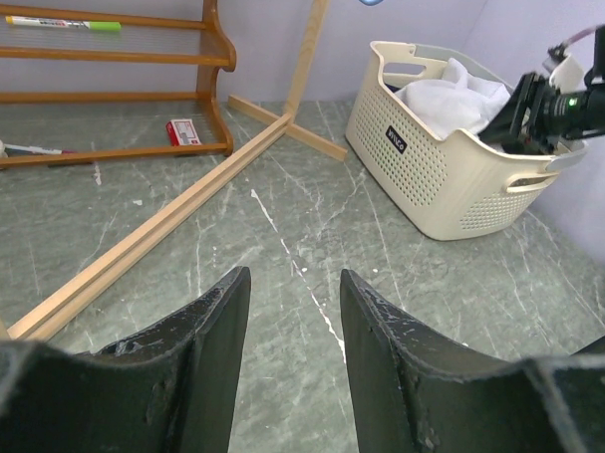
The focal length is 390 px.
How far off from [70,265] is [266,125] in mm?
463

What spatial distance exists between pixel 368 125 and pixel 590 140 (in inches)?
17.87

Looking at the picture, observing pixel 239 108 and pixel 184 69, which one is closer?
pixel 184 69

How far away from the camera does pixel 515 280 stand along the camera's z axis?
2.162 ft

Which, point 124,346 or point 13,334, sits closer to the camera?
point 124,346

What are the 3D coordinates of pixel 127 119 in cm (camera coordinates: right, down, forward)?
(-31.1, -18.9, 68.6)

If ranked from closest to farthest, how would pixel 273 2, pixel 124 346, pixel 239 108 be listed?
pixel 124 346 → pixel 273 2 → pixel 239 108

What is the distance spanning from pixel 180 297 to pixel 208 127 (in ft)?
1.224

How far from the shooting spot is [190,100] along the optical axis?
2.535 feet

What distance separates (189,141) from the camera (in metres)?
0.657

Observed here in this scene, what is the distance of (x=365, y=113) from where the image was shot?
744 mm

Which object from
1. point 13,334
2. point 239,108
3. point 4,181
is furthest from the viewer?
point 239,108

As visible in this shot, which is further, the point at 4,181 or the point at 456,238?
the point at 456,238

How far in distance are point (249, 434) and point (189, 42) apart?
60.8 centimetres

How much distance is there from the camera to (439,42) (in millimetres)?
952

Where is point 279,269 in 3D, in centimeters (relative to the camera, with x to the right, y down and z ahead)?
(-3.2, 6.0, 54.5)

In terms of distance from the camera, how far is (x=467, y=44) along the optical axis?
97.4 centimetres

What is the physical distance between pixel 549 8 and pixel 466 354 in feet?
3.277

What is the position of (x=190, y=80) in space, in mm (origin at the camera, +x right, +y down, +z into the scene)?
(-216, -284, 751)

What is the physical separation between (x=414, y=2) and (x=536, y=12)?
0.843ft

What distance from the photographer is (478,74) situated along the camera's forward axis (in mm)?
803

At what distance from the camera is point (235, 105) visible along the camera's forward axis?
80.4 centimetres

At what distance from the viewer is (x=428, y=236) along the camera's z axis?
2.214 ft
